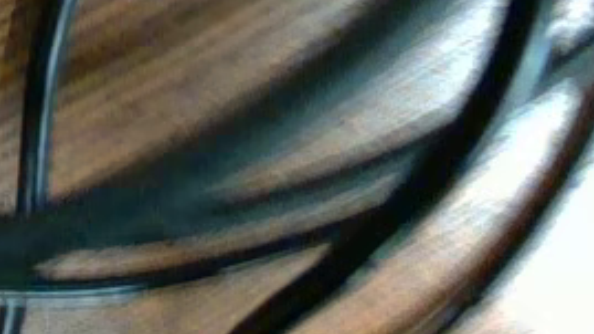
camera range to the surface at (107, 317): 4 inches
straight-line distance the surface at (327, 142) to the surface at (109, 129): 1 inch
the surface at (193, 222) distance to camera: 4 inches
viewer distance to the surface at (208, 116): 3 inches
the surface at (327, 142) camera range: 4 inches
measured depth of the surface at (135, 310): 4 inches
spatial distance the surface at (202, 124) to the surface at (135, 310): 1 inch
